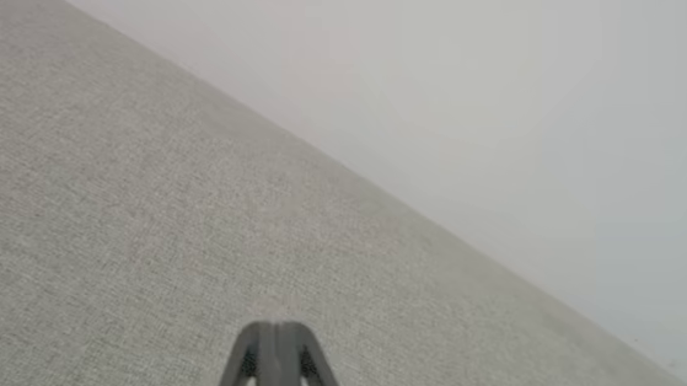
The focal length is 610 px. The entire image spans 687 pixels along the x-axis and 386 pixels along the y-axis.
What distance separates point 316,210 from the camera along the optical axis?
0.38m

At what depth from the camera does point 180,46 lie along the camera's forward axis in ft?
2.06

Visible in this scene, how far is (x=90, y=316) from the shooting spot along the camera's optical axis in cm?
21.9

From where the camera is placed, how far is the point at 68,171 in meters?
0.28

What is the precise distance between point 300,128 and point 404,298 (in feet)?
1.16

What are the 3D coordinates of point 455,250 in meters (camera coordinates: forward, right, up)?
(0.477, 0.085, -0.044)

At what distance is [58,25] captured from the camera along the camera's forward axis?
42.6cm

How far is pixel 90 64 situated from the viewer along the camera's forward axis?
1.281 feet

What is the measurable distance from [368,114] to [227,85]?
153mm

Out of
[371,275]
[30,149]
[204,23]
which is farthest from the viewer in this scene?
[204,23]

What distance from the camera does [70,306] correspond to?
21.8cm

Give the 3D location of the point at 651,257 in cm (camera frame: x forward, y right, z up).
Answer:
(74.8, 36.3, -7.7)

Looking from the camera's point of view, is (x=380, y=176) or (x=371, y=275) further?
(x=380, y=176)

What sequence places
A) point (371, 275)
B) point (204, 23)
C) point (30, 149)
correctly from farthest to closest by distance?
point (204, 23)
point (371, 275)
point (30, 149)

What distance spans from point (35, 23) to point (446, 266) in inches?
13.01

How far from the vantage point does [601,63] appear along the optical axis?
643mm

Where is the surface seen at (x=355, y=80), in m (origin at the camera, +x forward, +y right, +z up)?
(0.650, 0.011, 0.117)

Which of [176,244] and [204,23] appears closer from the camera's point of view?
[176,244]

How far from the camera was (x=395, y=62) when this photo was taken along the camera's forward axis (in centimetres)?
64.2

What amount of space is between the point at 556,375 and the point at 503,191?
0.34 m

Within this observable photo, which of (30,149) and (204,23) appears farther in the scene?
(204,23)

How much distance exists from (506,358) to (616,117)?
394 millimetres

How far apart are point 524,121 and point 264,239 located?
1.410 ft
